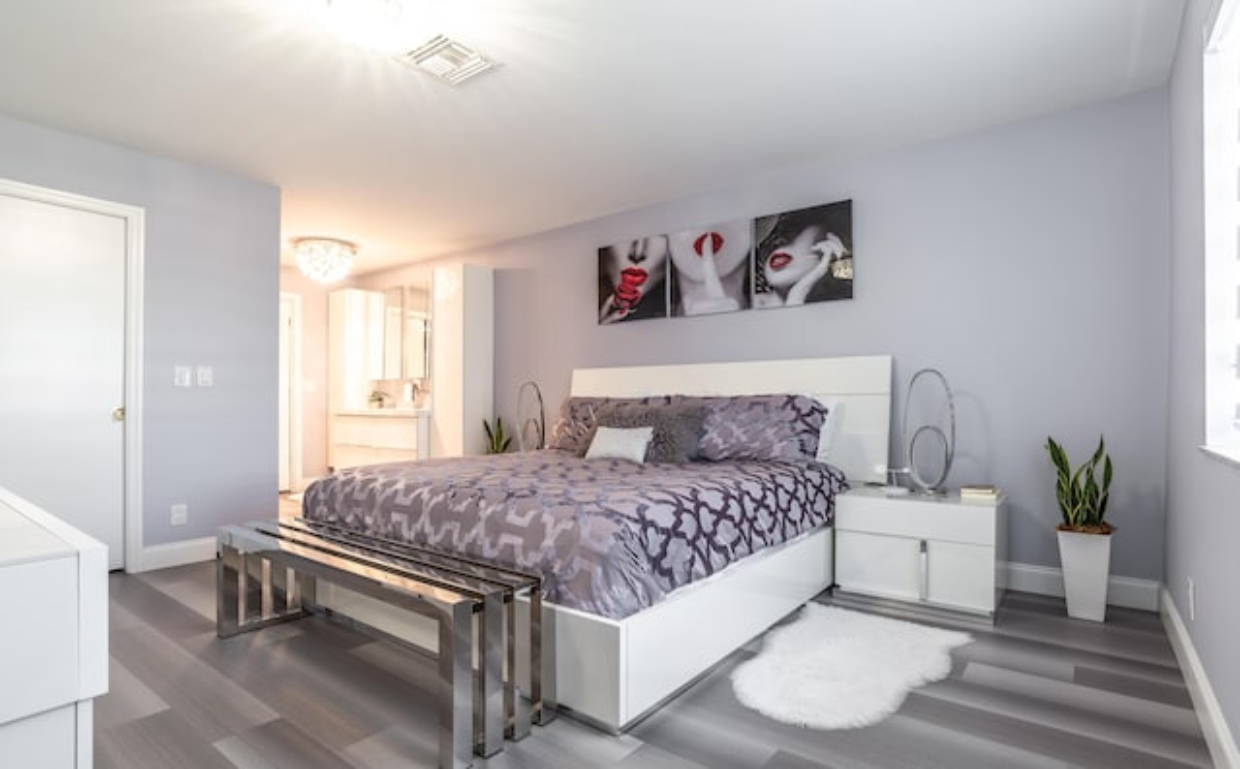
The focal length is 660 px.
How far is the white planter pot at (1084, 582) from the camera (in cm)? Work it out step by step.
Edge pixels: (1085, 532), (1078, 619)
Actual size ≈ 38.4 cm
Size in the image = √((1085 − 1078)² + (619 − 532)²) = 87 px
Distance from the camera = focal length × actual size ÷ size in the image = 660 × 38.4 ÷ 87 = 291.3 cm
